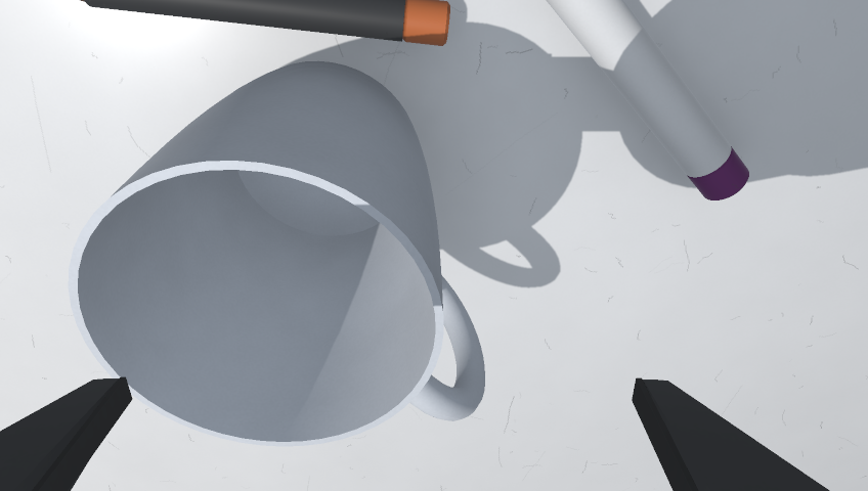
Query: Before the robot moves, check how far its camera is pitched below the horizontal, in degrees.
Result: approx. 57 deg
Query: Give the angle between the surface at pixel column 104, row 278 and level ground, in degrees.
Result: approx. 90 deg
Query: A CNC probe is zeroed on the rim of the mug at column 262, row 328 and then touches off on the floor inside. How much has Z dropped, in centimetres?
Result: approx. 9.5 centimeters
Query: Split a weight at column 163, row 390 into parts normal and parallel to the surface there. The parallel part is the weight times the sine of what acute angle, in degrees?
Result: approx. 90 deg
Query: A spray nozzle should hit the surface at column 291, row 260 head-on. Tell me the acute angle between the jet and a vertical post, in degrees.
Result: approx. 83 deg
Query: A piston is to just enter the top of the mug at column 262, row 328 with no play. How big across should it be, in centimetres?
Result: approx. 7.9 centimeters
